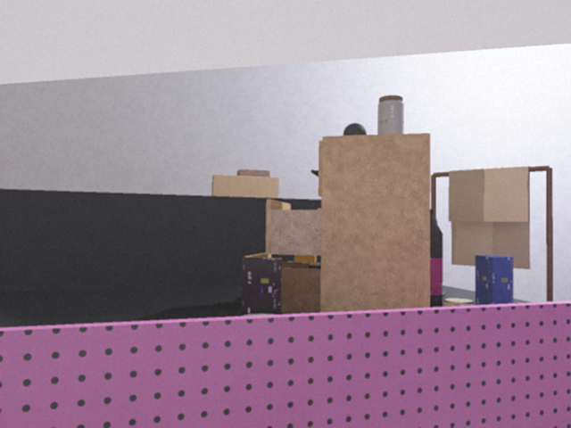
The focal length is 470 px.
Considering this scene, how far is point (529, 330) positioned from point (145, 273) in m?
1.433

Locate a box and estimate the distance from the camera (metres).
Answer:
(260, 285), 1.182 metres

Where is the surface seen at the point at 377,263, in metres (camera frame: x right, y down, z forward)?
(0.245, 0.131, 1.255)

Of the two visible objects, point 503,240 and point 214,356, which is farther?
point 503,240

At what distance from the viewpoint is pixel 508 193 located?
1537 millimetres

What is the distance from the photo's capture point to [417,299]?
4.029 ft

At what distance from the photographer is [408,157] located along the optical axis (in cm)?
124.5

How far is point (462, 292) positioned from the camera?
73.89 inches

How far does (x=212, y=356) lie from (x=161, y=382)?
0.075 meters

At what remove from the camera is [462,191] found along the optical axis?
5.338 ft

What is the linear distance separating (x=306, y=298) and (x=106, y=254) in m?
0.921

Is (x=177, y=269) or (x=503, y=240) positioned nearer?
(x=503, y=240)

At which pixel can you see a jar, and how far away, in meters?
(391, 115), 1.379 meters

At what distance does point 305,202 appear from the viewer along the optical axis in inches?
82.65

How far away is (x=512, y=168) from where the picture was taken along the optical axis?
1533 millimetres

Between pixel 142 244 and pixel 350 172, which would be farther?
pixel 142 244

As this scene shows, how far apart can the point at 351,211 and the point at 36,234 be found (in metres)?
1.208

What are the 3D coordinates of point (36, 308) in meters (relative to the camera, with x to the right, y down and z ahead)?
(-0.733, 0.276, 1.391)

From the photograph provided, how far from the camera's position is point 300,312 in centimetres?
131.1
